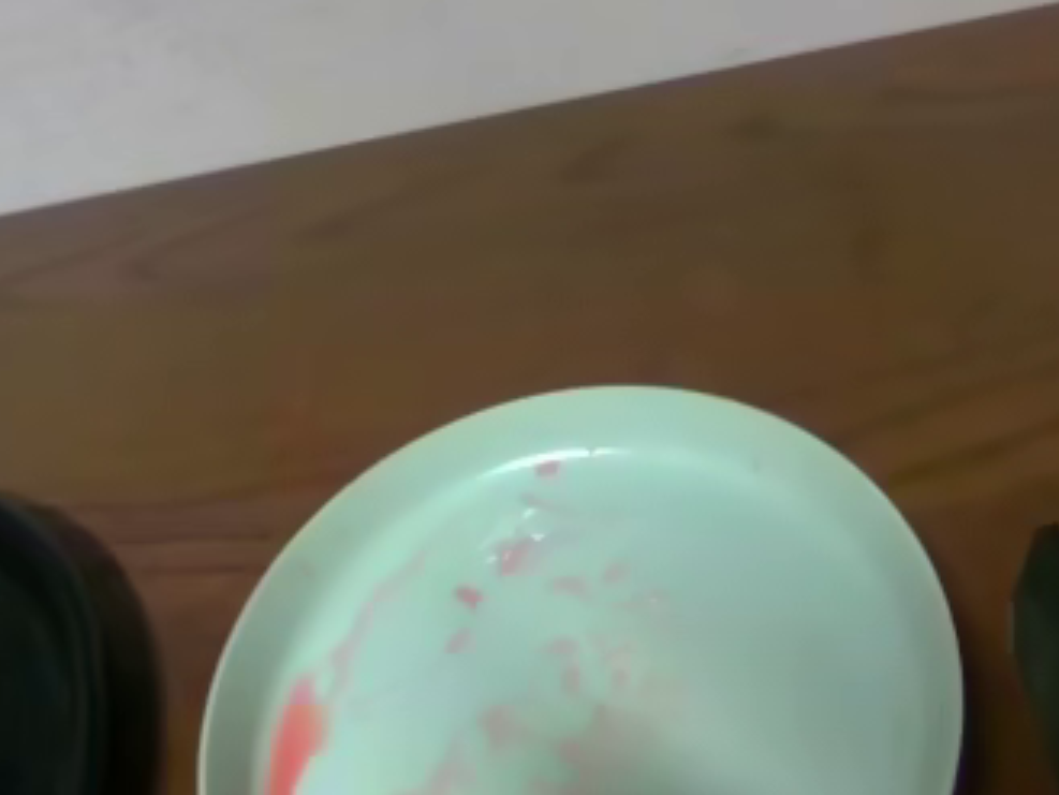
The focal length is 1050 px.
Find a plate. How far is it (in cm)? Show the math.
Position in the image: (593, 629)
Opposite edges: (246, 609), (944, 609)
Size in the image = 944 - 246 = 698 px
Physical size: about 18.7 cm
Depth = focal length * physical size / size in the image = 1050 * 18.7 / 698 = 28.1 cm
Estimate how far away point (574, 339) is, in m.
0.418
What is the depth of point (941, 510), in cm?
30.5
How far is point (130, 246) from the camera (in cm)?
58.2
